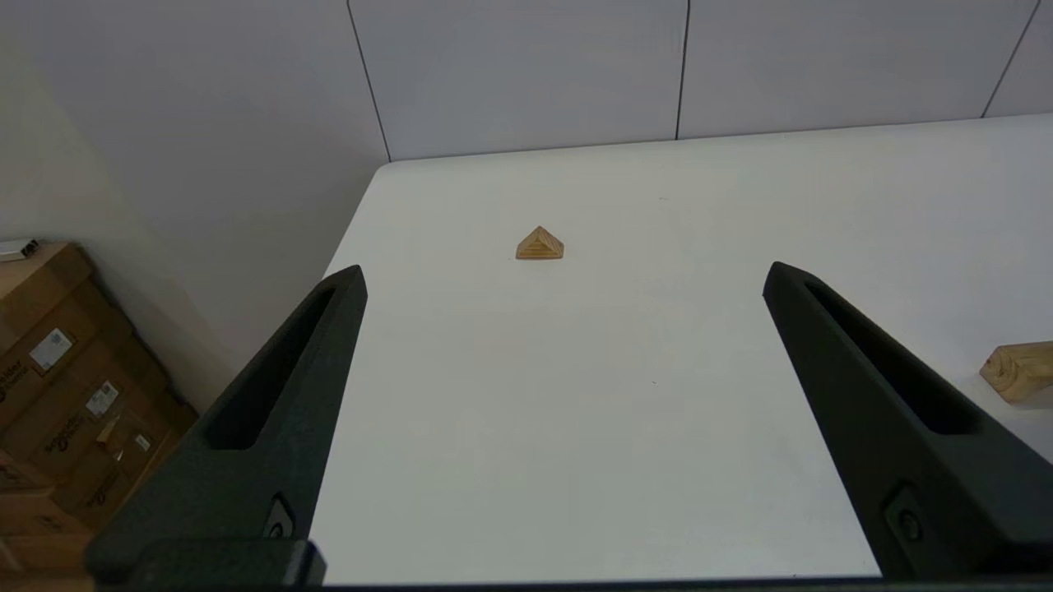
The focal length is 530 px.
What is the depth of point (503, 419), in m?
0.392
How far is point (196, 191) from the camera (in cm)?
79.2
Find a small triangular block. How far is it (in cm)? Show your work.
Location: (540, 243)
Edge pixels: (519, 243), (561, 242)
Span in pixels = sqrt((561 - 519)^2 + (243 - 242)^2) = 42 px
Actual span ≈ 4.4 cm
Distance from the camera = focal length * actual span / span in pixels = 530 * 4.4 / 42 = 55.5 cm
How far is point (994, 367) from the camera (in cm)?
37.6
